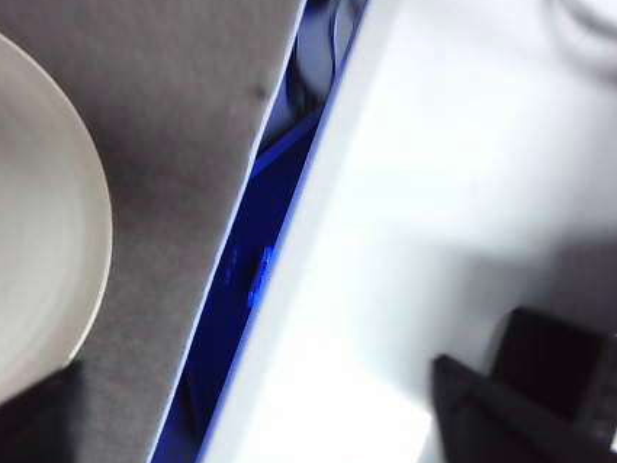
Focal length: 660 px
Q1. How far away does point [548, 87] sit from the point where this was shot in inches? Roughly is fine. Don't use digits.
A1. Thirteen inches.

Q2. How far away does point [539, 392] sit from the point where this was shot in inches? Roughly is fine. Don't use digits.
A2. Twelve inches.

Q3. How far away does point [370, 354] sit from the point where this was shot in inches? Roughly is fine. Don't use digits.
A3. Thirteen inches.

